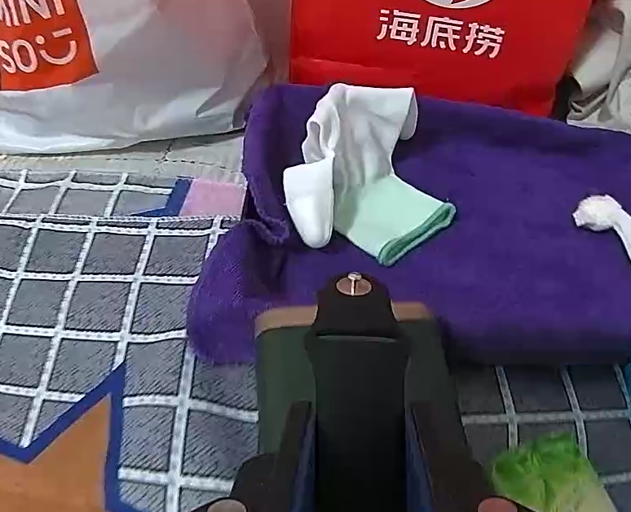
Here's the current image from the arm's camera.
What is the depth value of the surface at (120, 15)? Answer in a sentence.
I'd estimate 25.5 cm.
How far into the scene is the surface at (44, 286), counting from the camera? Tell me briefly.
About 27.9 cm.
Compare the depth of the surface at (49, 216) and the surface at (32, 6); which is closer to the camera? Answer in a sentence.
The surface at (32, 6) is closer.
Need depth of the surface at (440, 122) from the camera. Tell me briefly.
37.8 cm or so.
Determine whether the surface at (212, 322) is positioned at a distance of less than 50 cm from the camera. True or false?
true
What is the distance between the camera and the surface at (207, 282)? Tell me briefly.
24.7 cm, roughly.
What is the distance between the surface at (120, 15) and the surface at (212, 322), measured point to point? Answer in a sentence.
I get 18.7 cm.
